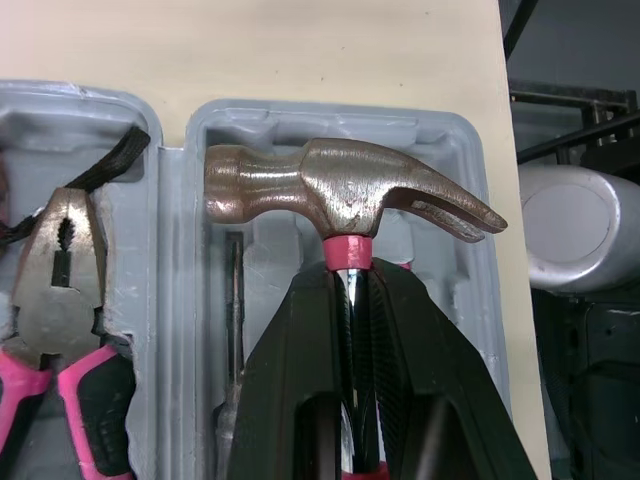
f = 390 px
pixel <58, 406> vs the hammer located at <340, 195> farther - Pixel <58, 406>
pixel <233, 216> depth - 9.7 cm
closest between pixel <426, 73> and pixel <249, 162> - Pixel <249, 162>
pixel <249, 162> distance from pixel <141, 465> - 10.7 cm
